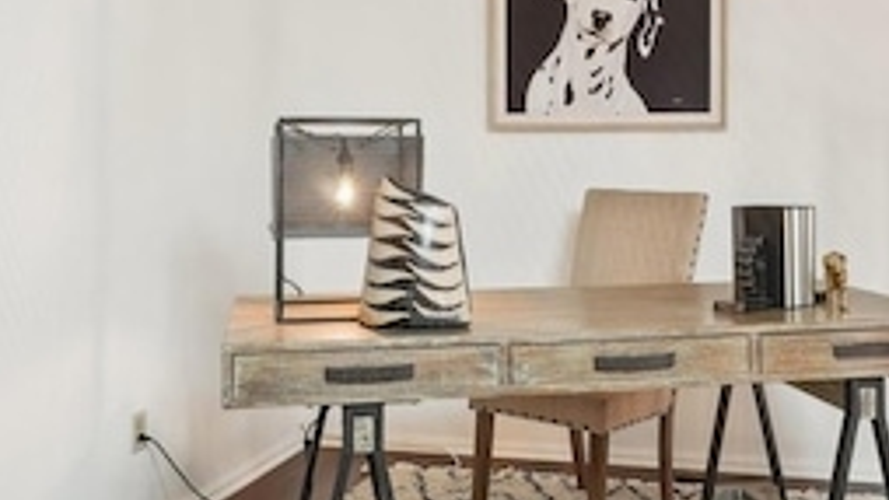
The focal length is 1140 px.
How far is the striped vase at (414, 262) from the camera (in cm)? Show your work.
Edges: (386, 177), (386, 330)
Actual span ~ 28.6 cm
Span in the image = 330 - 177 = 153 px
Distance from the camera = focal length * actual span / span in the image = 1140 * 28.6 / 153 = 213.1 cm
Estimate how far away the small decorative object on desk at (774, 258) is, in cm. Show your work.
Edges: (772, 204), (772, 312)
Actual span ~ 23.1 cm
Span in the image = 312 - 204 = 108 px
Distance from the camera = focal length * actual span / span in the image = 1140 * 23.1 / 108 = 243.8 cm
